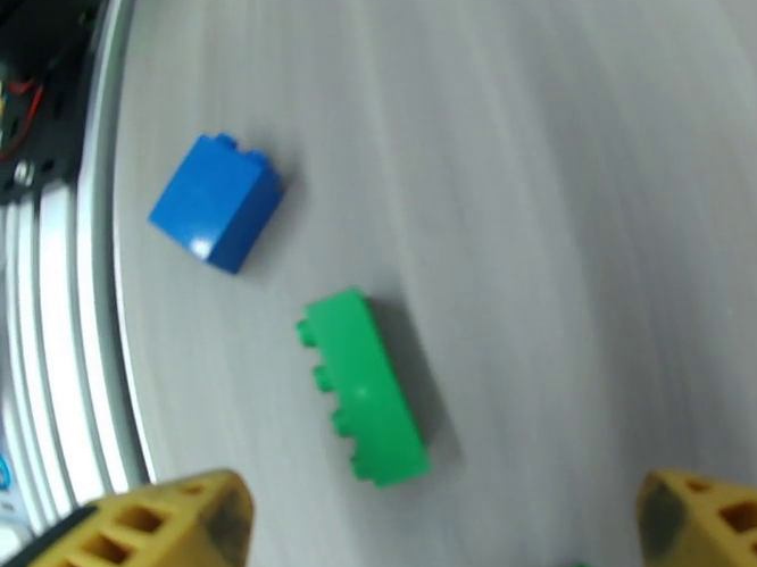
| real distance the green brick @ [364, 386] to the blue brick @ [216, 201] | 80 mm |
| the green brick @ [364, 386] real width | 21 mm |
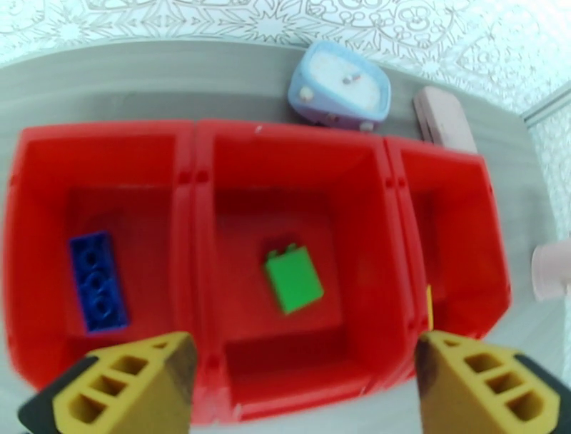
| real distance the blue brick @ [98, 282] to the tray @ [207, 143] | 117 mm |
